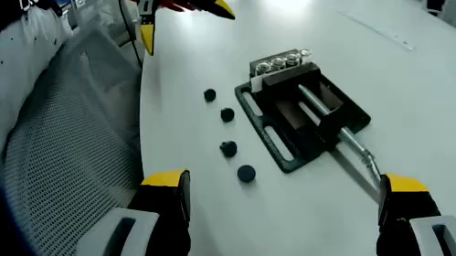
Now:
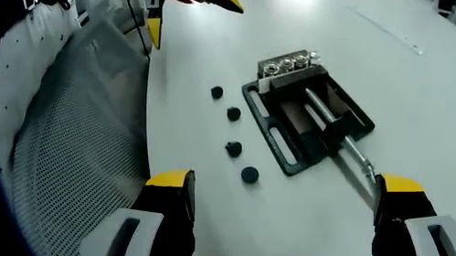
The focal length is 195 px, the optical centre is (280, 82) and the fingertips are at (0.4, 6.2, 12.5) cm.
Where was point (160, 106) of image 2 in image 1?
[154, 111]
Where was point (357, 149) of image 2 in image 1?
[355, 139]
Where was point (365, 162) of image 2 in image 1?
[365, 152]
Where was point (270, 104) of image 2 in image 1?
[263, 104]
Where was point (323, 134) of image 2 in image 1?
[319, 129]
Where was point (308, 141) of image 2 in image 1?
[304, 136]
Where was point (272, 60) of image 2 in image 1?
[264, 60]
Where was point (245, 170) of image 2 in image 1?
[241, 168]
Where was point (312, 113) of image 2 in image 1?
[306, 110]
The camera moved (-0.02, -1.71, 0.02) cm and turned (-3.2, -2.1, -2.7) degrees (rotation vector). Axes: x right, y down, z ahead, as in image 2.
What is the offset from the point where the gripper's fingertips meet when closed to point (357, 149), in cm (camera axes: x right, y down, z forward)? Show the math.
Same point in image 1: (355, 139)
Lens distortion: too large to triangulate
Depth ≈ 18.1 cm
Right of the camera ≈ 8.0 cm
Down from the camera ≈ 6.8 cm
From the fingertips = (right, down, depth) − fingertips = (8.0, 6.8, 18.1) − (0.4, 6.2, 12.5) = (7.6, 0.6, 5.6) cm
Is that point where the fingertips would close? no
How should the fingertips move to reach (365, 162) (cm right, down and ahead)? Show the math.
Same point in image 1: (365, 152)
Lens distortion: too large to triangulate
Depth ≈ 17.0 cm
Right of the camera ≈ 8.6 cm
Down from the camera ≈ 7.9 cm
From the fingertips = (right, down, depth) − fingertips = (8.6, 7.9, 17.0) − (0.4, 6.2, 12.5) = (8.2, 1.7, 4.5) cm
Is that point where the fingertips would close? no
